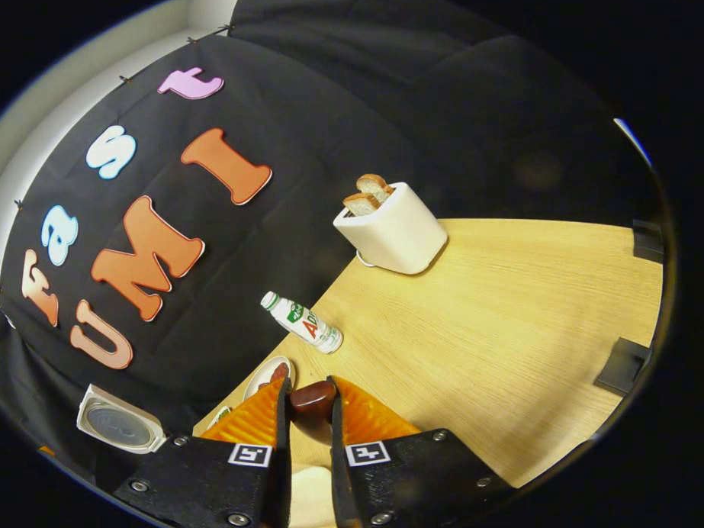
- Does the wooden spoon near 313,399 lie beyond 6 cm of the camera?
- yes
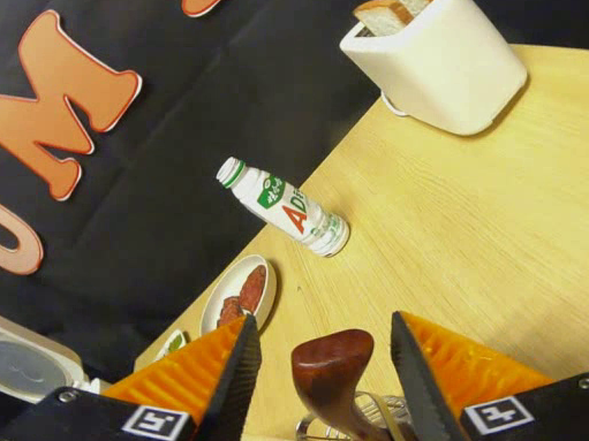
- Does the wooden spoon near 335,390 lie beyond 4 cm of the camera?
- yes
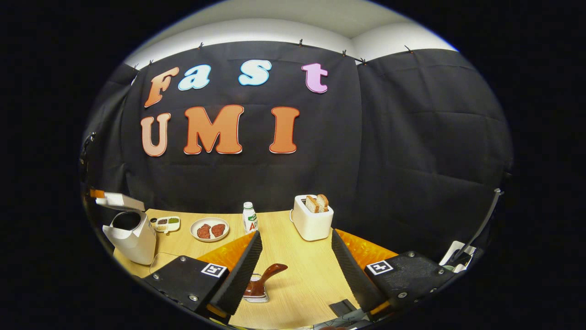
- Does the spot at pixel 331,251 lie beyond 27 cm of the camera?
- yes
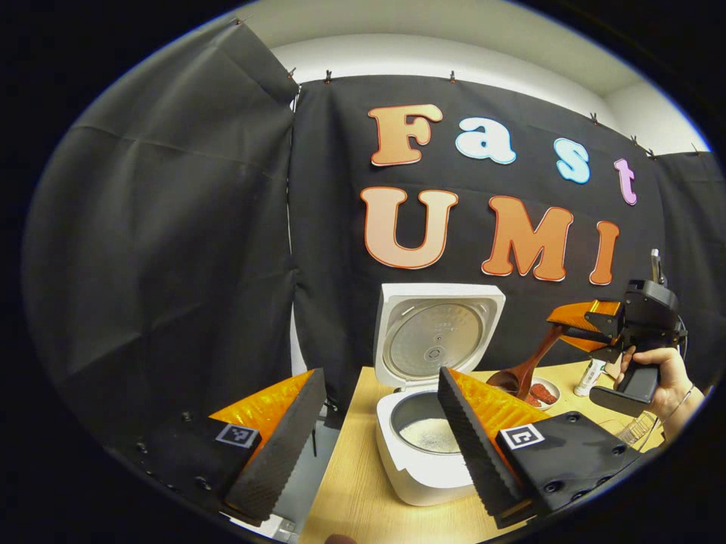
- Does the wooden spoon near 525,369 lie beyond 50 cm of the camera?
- no
